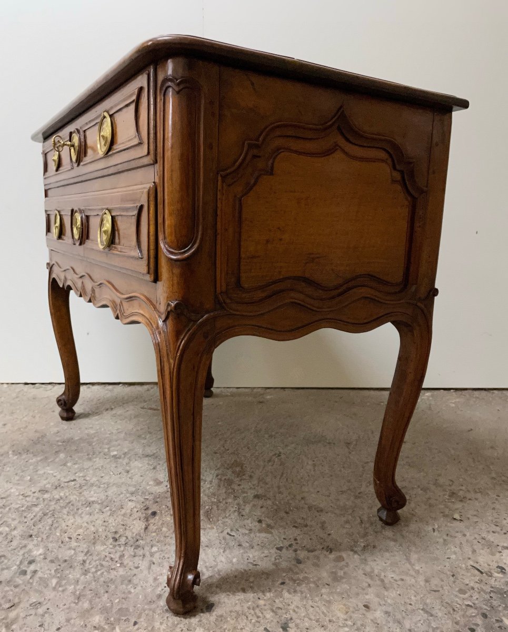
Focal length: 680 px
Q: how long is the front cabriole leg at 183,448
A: About 19.1 inches
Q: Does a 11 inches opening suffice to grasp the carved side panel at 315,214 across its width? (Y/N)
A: N
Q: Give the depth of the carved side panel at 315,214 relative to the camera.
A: About 48.1 inches
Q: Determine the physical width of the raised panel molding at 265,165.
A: About 15.5 inches
